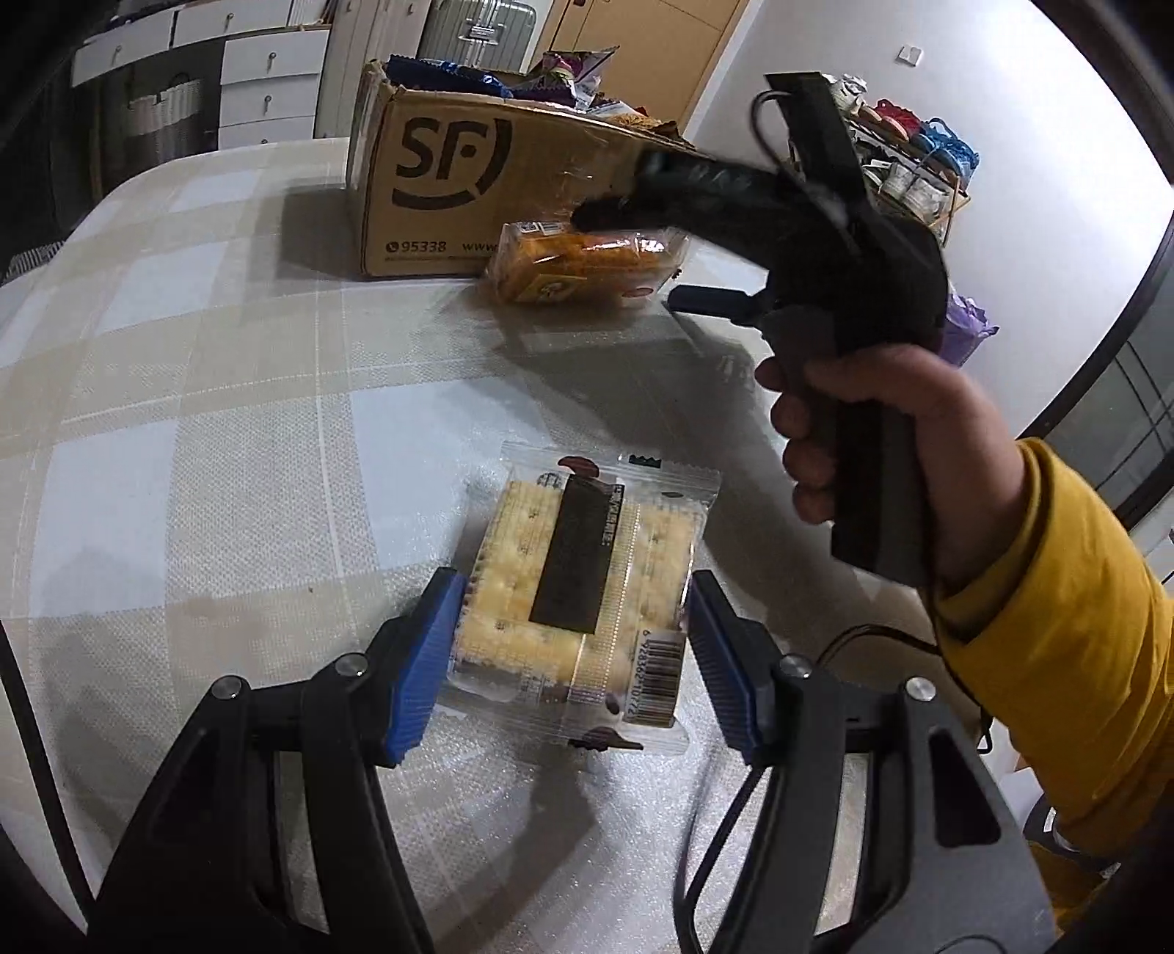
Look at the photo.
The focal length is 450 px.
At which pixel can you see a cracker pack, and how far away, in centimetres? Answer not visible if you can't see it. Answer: (x=579, y=579), 12 cm
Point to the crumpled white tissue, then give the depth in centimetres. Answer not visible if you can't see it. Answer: not visible
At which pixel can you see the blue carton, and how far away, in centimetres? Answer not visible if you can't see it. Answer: not visible
